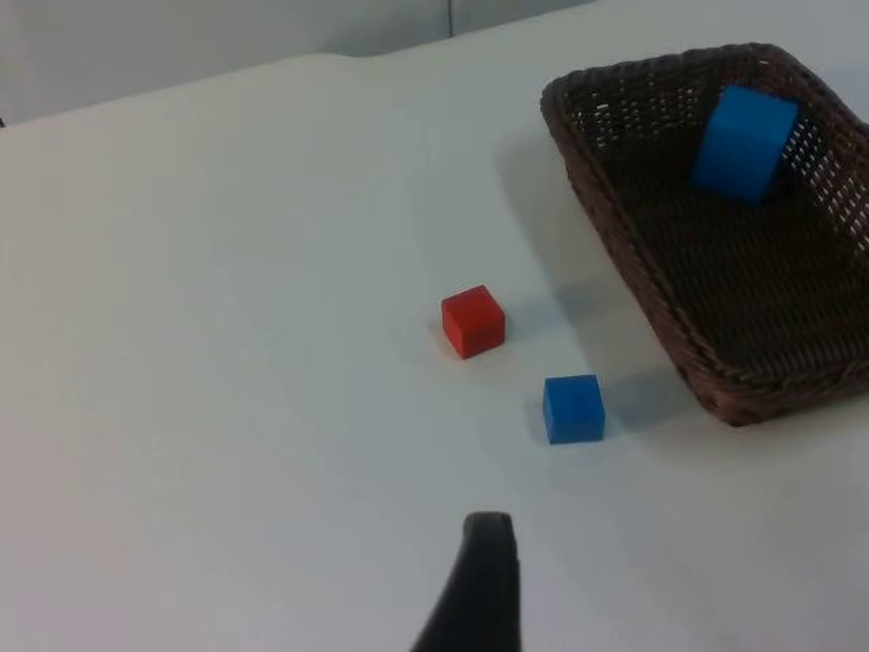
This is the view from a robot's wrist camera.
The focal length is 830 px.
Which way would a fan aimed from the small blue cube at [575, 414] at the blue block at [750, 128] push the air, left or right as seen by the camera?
right
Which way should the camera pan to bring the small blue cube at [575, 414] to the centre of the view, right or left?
right
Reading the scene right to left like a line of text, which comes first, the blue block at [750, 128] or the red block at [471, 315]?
the blue block
